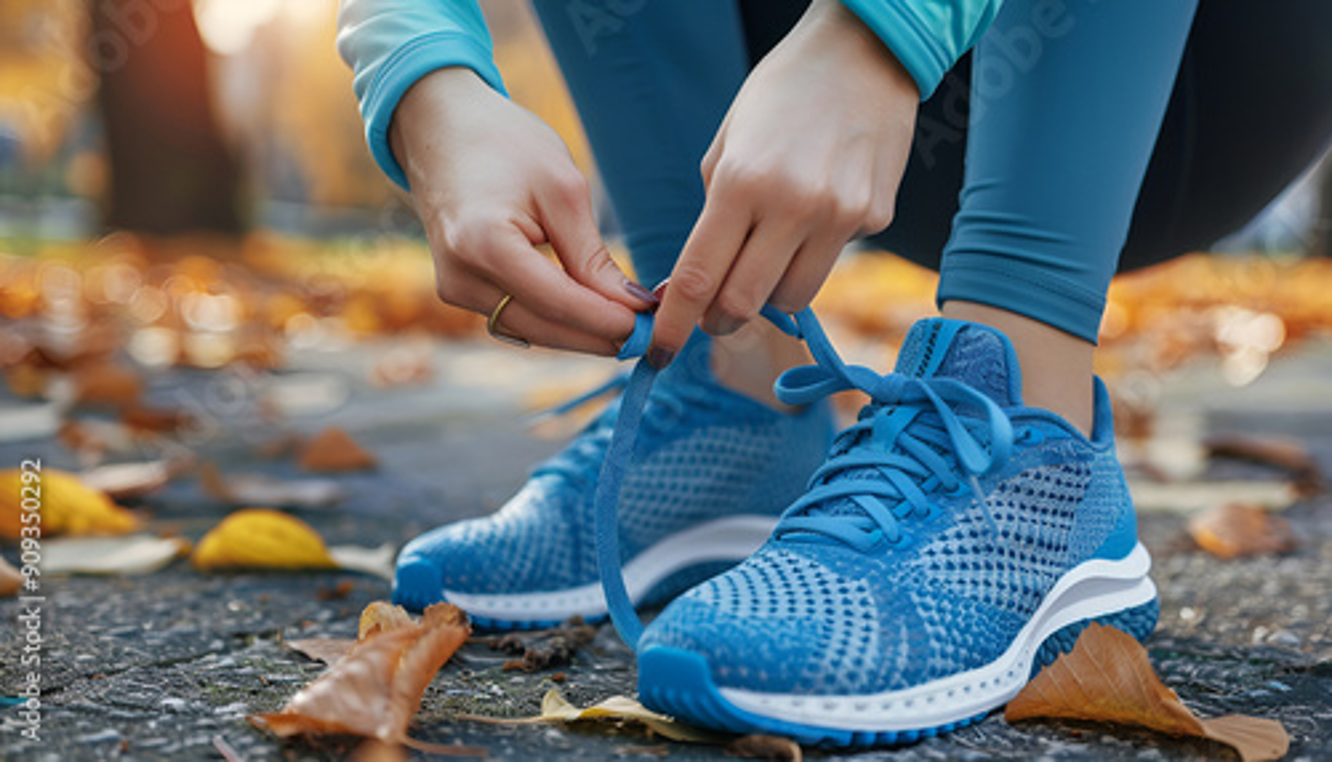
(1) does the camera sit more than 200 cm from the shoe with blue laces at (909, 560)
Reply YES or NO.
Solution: NO
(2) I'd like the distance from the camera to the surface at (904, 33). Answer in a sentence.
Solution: The surface at (904, 33) sits about 70.6 cm away.
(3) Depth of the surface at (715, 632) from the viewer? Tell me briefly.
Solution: 72.1 cm from the camera.
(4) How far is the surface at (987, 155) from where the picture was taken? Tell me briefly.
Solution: Approximately 84.6 cm.
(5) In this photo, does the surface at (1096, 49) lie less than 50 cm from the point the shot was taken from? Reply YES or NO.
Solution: NO
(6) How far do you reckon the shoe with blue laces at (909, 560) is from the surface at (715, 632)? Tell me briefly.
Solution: Somewhere around 9.8 cm.
